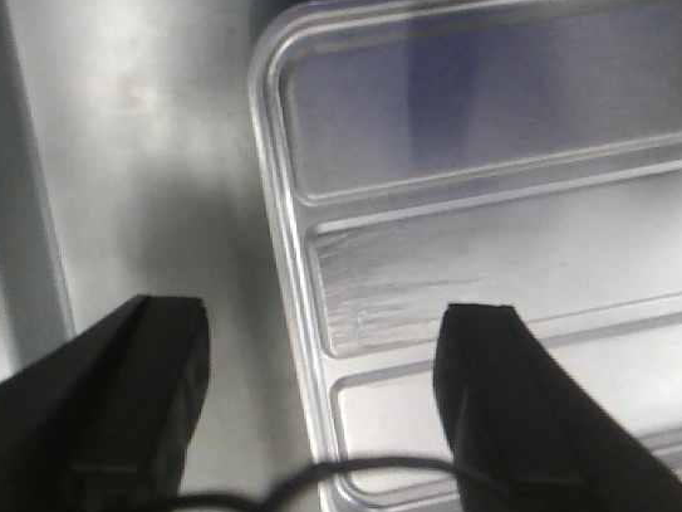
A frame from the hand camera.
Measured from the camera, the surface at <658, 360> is 195 millimeters away.
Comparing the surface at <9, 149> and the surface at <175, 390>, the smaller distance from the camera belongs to the surface at <175, 390>.
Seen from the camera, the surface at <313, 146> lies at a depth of 161 millimeters.
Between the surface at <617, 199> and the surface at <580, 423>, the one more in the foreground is the surface at <580, 423>.
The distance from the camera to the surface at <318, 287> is 175 millimeters.
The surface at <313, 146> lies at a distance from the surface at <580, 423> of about 99 millimeters.
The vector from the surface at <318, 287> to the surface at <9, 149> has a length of 87 millimeters.
